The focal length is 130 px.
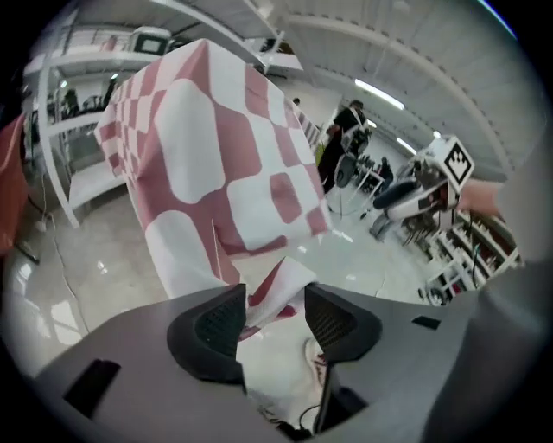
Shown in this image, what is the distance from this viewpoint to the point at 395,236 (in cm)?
210.8

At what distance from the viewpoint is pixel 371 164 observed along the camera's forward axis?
3870 mm

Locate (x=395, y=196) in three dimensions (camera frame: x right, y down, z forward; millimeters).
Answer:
(226, -45, 196)

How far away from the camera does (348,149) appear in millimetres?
1370

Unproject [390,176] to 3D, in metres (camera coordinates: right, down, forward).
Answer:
(3.532, -1.378, 3.202)

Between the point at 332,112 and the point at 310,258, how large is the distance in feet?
17.048

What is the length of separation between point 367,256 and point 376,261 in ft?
0.483

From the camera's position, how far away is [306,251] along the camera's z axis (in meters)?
0.971

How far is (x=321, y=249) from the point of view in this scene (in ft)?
3.436

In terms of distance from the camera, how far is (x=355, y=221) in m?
1.811

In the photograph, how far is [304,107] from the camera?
12.082ft

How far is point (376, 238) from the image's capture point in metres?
1.671

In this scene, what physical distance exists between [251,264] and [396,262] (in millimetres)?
1965

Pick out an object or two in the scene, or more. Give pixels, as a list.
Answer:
- cloth [217,148]
